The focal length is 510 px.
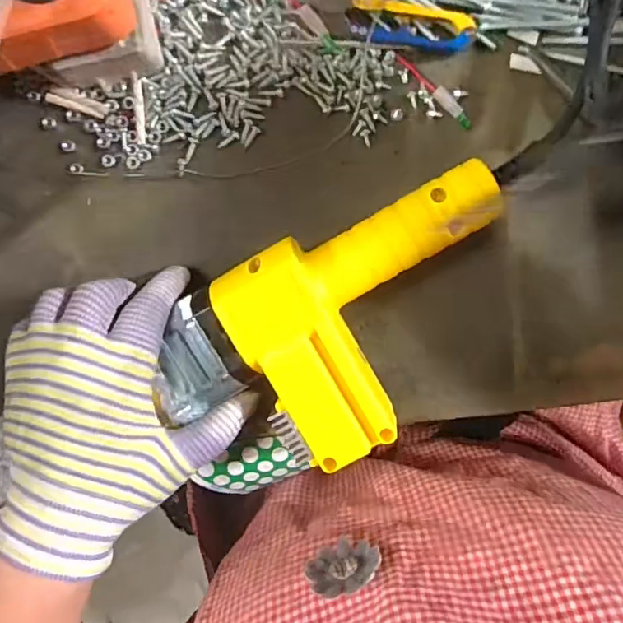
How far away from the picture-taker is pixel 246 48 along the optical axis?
28.9 cm

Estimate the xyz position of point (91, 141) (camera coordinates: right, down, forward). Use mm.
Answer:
(-127, -98, 301)

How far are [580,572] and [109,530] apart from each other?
0.22 m

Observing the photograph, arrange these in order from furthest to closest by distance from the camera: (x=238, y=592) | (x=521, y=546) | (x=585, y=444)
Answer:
(x=585, y=444) > (x=238, y=592) > (x=521, y=546)

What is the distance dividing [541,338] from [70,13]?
29.3 centimetres

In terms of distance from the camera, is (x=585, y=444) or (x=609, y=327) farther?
(x=585, y=444)

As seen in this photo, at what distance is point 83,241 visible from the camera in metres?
0.31

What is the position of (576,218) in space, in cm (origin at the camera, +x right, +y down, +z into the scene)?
(15.2, -5.3, 29.1)

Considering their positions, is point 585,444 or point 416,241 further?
point 585,444

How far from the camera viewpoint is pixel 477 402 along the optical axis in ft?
0.99

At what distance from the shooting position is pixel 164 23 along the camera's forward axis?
0.29 metres

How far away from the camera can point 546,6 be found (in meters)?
0.28

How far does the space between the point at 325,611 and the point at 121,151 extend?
0.862ft

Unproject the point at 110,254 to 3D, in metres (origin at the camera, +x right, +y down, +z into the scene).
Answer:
(-0.120, -0.034, 0.310)

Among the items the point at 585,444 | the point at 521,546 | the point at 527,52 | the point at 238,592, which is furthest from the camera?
the point at 585,444

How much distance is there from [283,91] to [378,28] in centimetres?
6.2

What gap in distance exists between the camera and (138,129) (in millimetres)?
294

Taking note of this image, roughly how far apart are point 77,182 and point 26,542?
197 mm

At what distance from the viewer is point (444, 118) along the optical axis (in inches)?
11.49

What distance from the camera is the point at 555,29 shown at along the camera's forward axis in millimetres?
282

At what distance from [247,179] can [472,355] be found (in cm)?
17.0

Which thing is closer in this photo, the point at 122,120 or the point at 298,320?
the point at 298,320

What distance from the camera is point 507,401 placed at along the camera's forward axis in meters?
0.30
